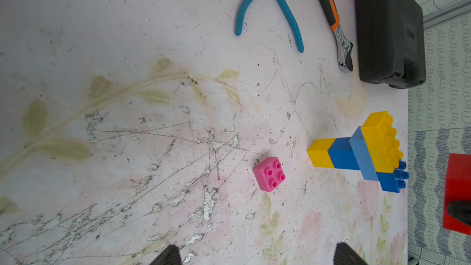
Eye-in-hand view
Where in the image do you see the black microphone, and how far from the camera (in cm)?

No black microphone in view, so I can't say.

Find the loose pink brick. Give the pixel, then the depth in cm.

(269,173), 24.0 cm

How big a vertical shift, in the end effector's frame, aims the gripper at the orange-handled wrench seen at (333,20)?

About 12.4 cm up.

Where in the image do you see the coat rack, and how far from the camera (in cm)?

The camera can't see the coat rack from here.

